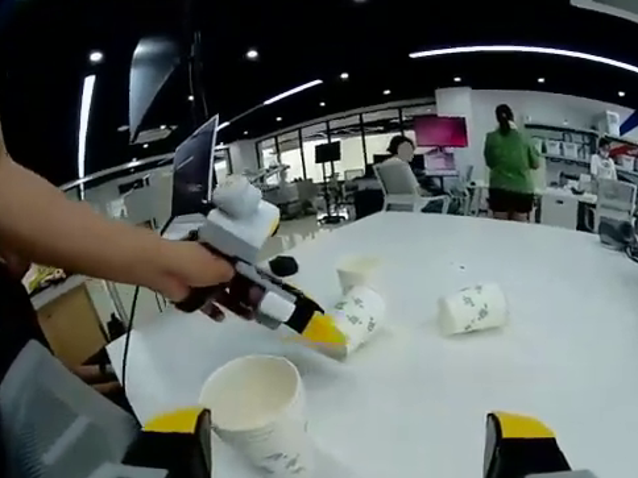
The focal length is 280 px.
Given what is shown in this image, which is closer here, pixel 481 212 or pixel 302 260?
pixel 302 260

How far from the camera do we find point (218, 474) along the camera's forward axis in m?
0.170

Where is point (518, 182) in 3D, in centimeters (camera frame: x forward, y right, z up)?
(184.4, 162.2, 54.4)

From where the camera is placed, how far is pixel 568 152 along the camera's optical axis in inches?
124.87

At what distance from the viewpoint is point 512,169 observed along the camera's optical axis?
6.044 feet

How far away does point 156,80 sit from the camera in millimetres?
465

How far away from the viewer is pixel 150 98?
1.627 ft

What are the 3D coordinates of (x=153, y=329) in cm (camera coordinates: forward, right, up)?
(46.7, -33.9, -16.7)

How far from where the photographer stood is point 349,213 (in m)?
5.151

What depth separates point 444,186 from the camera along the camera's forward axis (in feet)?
10.141

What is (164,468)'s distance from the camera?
5.1 centimetres

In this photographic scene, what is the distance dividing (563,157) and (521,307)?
16.565ft

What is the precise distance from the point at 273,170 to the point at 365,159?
190.6cm

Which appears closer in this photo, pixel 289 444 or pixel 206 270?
pixel 289 444

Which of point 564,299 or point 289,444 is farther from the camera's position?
point 564,299

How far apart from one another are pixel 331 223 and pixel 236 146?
2.889m

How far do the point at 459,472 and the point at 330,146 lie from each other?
189.96 inches

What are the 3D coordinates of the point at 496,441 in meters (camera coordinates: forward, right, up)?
(0.061, 0.060, -0.067)

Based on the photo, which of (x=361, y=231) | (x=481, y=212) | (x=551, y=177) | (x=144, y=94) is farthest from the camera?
(x=551, y=177)

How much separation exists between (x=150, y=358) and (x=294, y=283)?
330 mm

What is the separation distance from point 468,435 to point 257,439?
18.4 centimetres

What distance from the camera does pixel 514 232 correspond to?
2.541 feet

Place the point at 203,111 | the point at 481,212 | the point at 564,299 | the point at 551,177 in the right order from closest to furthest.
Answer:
the point at 564,299, the point at 203,111, the point at 481,212, the point at 551,177
